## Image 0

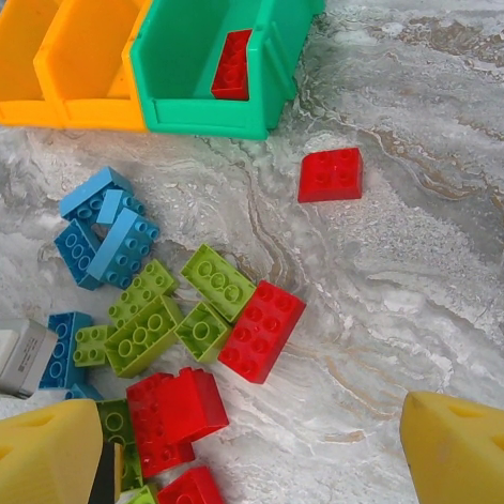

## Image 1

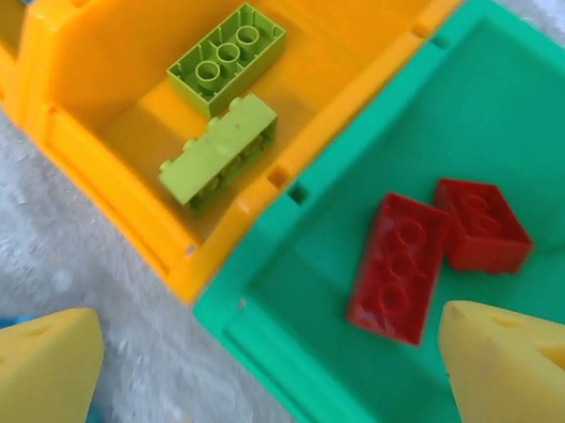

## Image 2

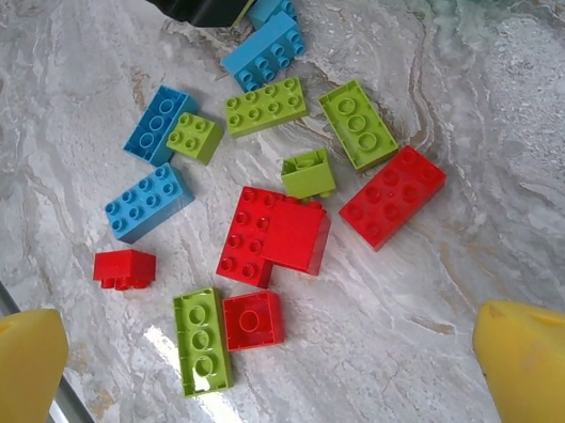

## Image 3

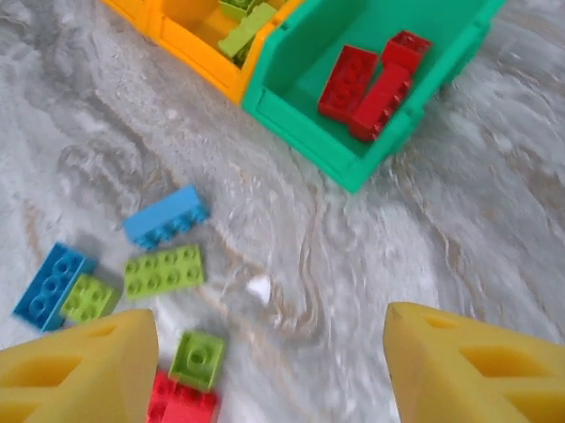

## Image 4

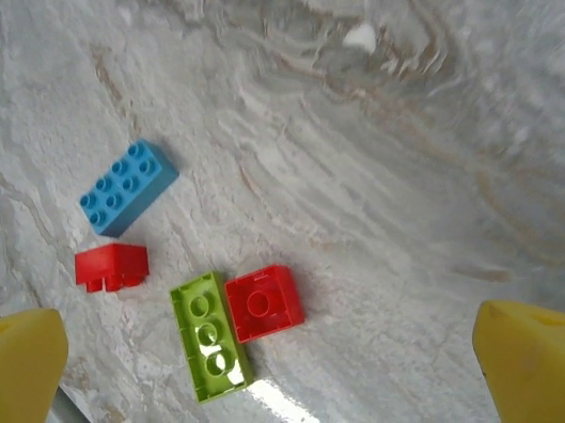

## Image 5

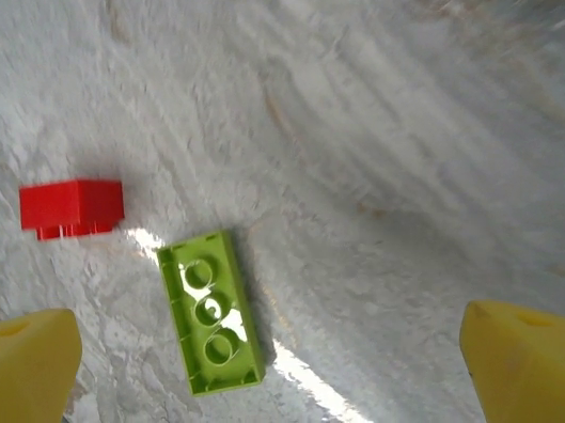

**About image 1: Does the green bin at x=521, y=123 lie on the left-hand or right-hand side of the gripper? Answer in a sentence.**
Measured against the claw, the green bin at x=521, y=123 lies right.

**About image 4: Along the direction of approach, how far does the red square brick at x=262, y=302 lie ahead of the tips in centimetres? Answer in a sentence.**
Along the tool axis, the red square brick at x=262, y=302 sits beyond the tool tip by 9.8 centimeters.

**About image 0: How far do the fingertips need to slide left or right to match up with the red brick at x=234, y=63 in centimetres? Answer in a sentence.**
The side offset from the fingertips to the red brick at x=234, y=63 works out to 0.9 centimeters left.

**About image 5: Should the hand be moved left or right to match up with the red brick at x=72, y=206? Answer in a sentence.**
Relative to the gripper, the red brick at x=72, y=206 is on the left.

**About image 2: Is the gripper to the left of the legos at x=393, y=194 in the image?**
yep

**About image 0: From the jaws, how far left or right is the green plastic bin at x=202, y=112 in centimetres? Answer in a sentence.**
I need to move sideways to line up with the green plastic bin at x=202, y=112, and the move is 3.4 centimeters left.

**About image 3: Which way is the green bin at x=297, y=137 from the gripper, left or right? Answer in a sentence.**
Measured against the claw, the green bin at x=297, y=137 lies right.

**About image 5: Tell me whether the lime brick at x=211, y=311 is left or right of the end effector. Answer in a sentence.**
With respect to the fingers, the lime brick at x=211, y=311 is located on the left.

